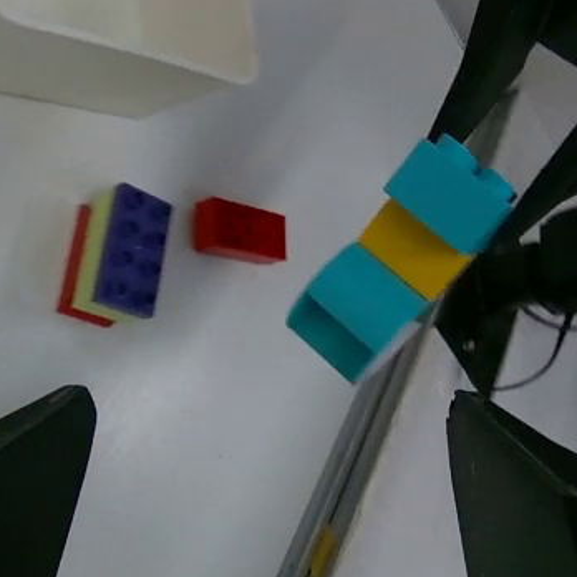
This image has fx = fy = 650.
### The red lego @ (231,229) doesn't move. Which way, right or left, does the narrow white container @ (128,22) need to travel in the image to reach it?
Right

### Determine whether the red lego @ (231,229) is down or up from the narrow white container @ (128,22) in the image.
Down

